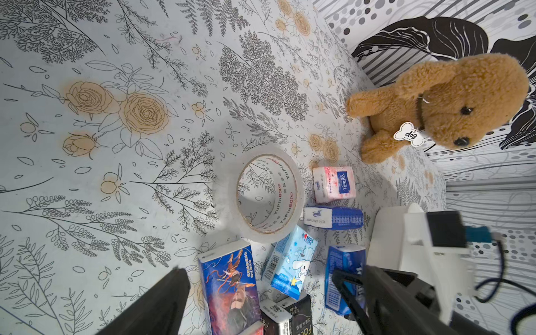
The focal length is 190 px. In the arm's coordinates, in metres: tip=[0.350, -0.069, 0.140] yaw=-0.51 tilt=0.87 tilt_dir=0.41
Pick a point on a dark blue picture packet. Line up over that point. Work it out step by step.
Dark blue picture packet: at (229, 284)
Going straight down, the gripper lands at: (199, 239)
Offset right in the image ~ 0.022 m
Offset up in the image ~ -0.037 m
Image right, in the arm's axes = (cos(yaw), sin(yaw)) = (cos(-0.51), sin(-0.51)) = (0.873, -0.488)
Image up, in the arm's axes = (-sin(yaw), cos(yaw)) = (0.488, 0.873)
Move = offset right * image right + offset up * image up = 0.022 * (0.873, -0.488) + (-0.037) * (0.488, 0.873) = (0.001, -0.043) m
Target = tip + move = (0.350, -0.069) + (0.001, -0.043) = (0.351, -0.112) m
Length of the move = sqrt(0.001**2 + (-0.043)**2) = 0.043 m
Lined up already (within 0.02 m)? 0.043 >= 0.02, so no
